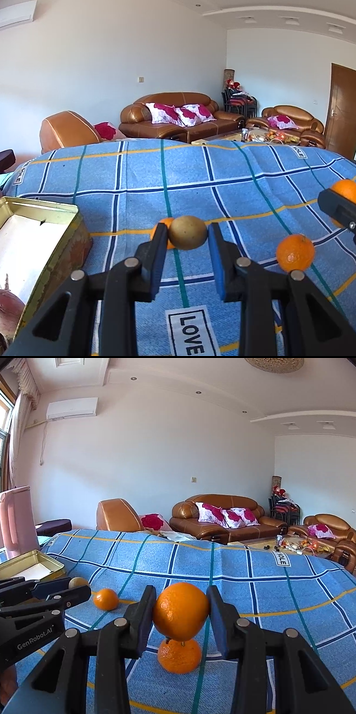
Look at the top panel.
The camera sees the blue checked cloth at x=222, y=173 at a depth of 0.300 m.
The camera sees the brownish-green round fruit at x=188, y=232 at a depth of 0.111 m.
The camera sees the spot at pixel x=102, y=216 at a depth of 0.238 m.
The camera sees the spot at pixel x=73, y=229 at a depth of 0.160 m.
